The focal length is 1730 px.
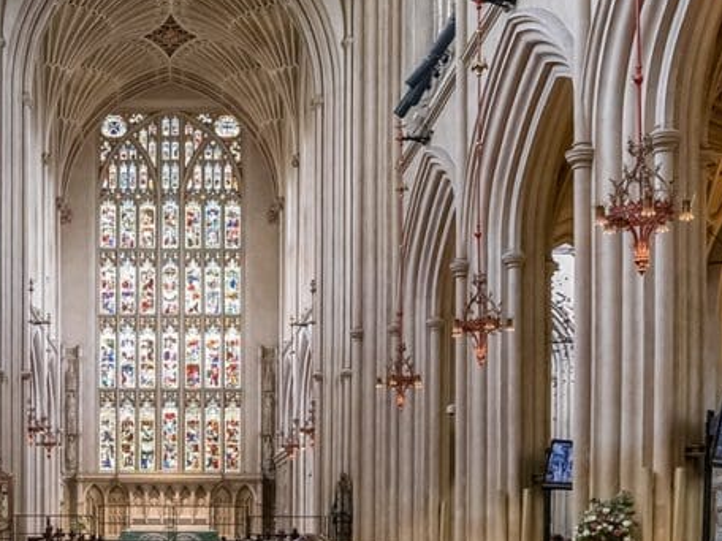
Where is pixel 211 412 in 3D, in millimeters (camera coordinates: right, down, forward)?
(-5096, 4836, 59128)

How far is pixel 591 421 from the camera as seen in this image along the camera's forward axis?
1795cm

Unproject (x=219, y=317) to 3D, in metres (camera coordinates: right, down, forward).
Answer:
(-4.88, 1.62, 59.80)

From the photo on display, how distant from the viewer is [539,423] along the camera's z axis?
906 inches

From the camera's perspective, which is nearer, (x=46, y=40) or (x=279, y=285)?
(x=46, y=40)

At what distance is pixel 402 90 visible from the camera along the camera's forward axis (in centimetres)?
3192

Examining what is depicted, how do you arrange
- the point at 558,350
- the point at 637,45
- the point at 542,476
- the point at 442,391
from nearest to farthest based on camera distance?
1. the point at 637,45
2. the point at 542,476
3. the point at 442,391
4. the point at 558,350

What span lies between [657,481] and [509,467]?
646 centimetres

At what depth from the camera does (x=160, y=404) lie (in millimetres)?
59132

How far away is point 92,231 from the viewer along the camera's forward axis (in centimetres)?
5905

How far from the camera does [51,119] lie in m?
50.9

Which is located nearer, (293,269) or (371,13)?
(371,13)

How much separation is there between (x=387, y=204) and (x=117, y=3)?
1785 cm

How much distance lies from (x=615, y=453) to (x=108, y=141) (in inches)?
1732

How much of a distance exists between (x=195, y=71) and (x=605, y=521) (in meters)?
40.7

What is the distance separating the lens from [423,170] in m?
29.2

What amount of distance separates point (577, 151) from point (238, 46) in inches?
1343

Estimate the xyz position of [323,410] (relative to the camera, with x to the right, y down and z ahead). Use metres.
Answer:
(-0.87, 3.24, 40.43)

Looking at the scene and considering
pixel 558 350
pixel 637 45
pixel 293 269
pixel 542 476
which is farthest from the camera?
pixel 293 269

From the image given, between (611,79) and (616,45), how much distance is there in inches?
13.6

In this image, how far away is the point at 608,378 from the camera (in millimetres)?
17295

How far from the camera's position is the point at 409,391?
29941mm

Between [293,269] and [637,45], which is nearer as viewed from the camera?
[637,45]
